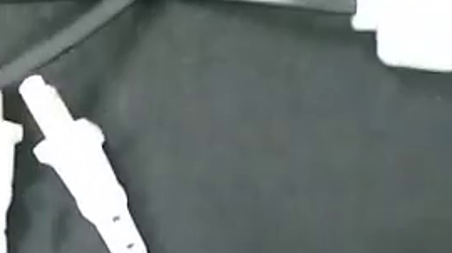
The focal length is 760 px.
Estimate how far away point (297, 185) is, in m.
0.20
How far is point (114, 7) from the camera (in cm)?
19.9
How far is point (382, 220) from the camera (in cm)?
19.6
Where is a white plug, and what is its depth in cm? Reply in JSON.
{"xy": [72, 146], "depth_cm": 18.7}
